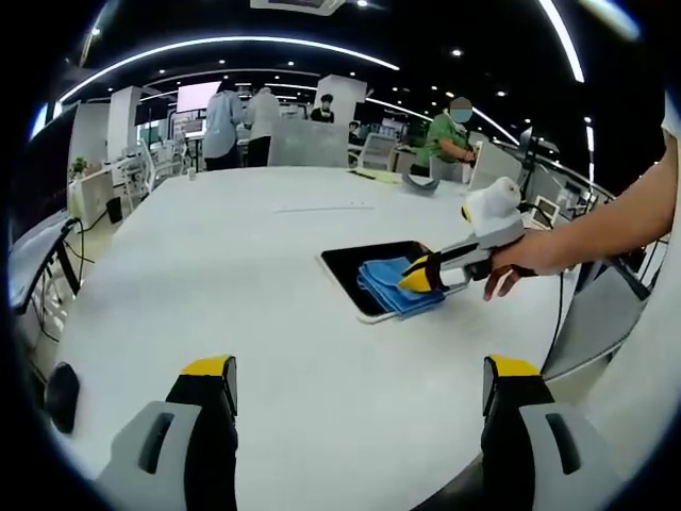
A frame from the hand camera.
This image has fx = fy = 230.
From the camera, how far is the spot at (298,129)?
1.078 meters from the camera.

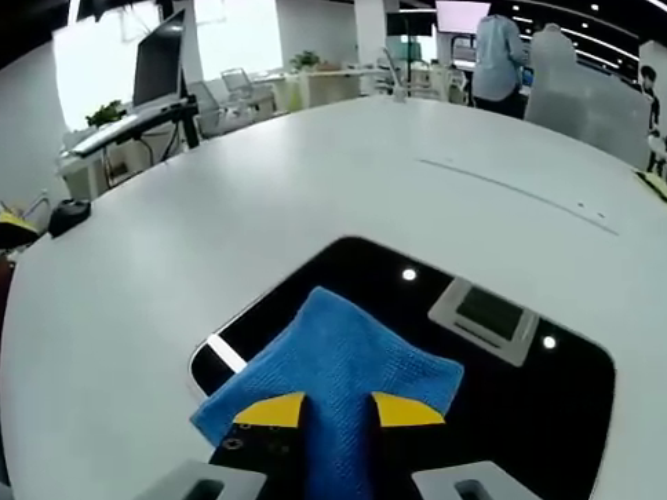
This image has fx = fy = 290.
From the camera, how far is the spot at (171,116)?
0.534 meters from the camera.

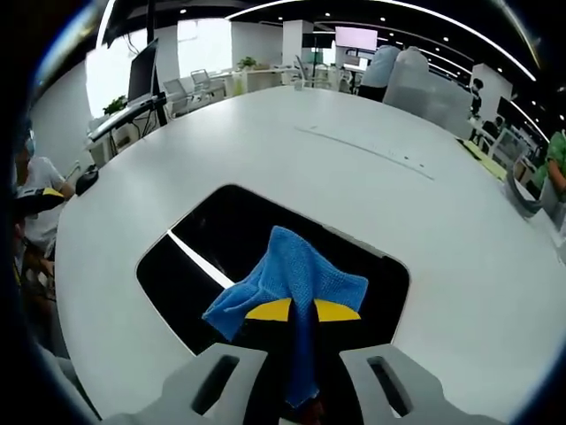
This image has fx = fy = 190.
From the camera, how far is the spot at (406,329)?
0.113 meters from the camera.

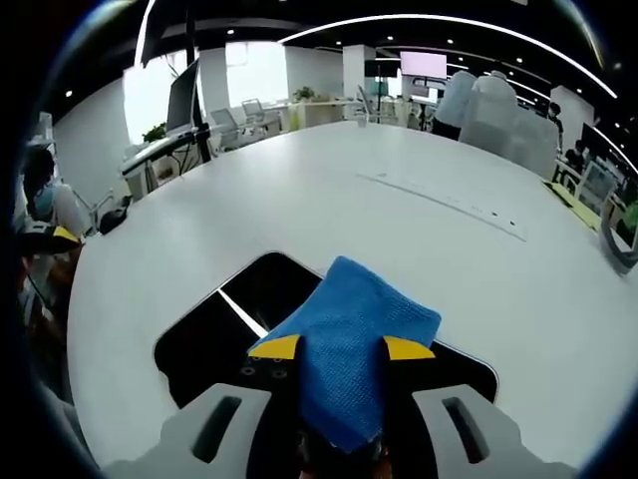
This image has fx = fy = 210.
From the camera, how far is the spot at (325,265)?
0.194 meters from the camera.

